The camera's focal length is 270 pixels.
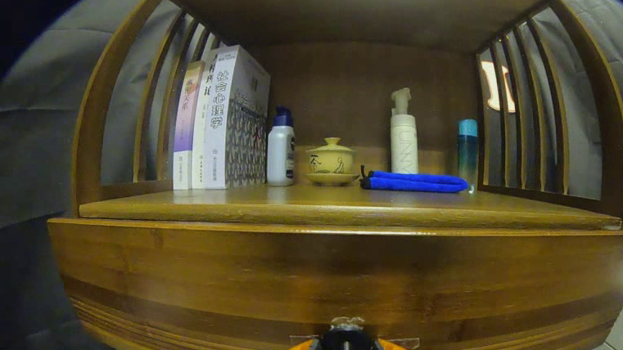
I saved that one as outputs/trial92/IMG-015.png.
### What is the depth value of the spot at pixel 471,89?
About 47.9 centimeters.

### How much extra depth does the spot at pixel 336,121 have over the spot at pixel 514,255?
About 38.9 centimeters.

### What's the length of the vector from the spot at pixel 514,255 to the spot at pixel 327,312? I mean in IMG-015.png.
About 13.0 centimeters.

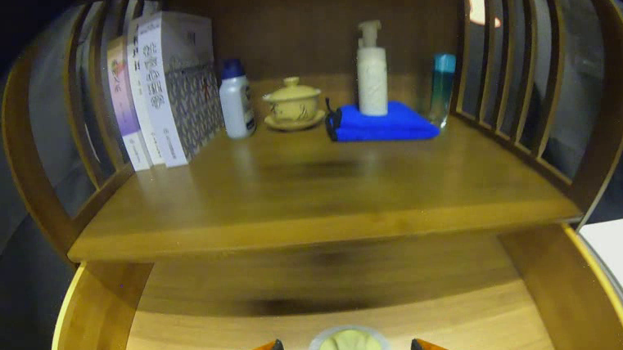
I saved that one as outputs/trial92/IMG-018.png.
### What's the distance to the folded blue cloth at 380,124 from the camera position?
About 33.2 centimeters.

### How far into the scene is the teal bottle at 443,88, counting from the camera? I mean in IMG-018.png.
About 35.9 centimeters.

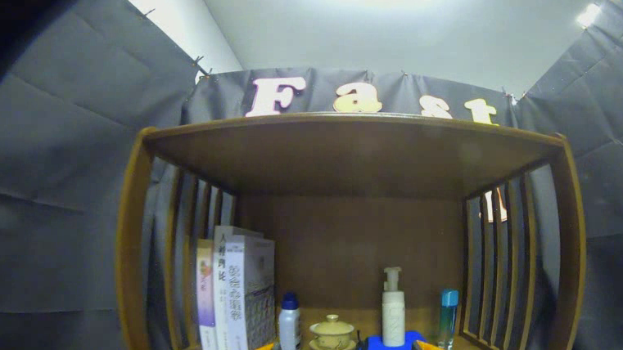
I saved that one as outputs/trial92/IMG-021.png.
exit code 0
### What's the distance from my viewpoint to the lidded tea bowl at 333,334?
About 37.5 centimeters.

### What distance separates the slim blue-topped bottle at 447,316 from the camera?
About 38.1 centimeters.

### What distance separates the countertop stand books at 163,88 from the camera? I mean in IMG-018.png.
About 26.4 centimeters.

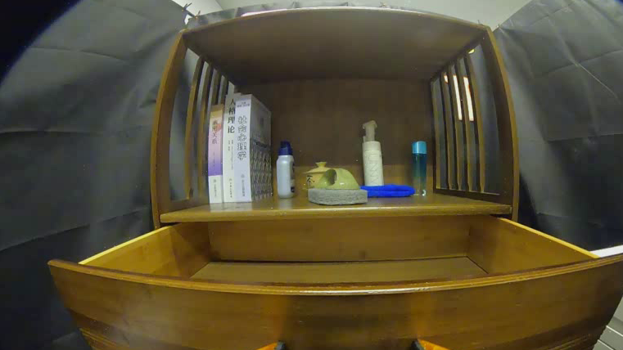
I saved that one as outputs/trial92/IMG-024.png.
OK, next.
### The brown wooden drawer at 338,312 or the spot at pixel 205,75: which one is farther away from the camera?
The spot at pixel 205,75.

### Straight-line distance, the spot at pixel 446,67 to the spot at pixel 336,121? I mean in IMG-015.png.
About 28.6 centimeters.

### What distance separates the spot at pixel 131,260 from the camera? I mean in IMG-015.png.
About 16.7 centimeters.

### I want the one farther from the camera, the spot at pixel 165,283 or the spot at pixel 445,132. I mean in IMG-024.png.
The spot at pixel 445,132.

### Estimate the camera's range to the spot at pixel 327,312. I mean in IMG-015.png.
About 14.2 centimeters.

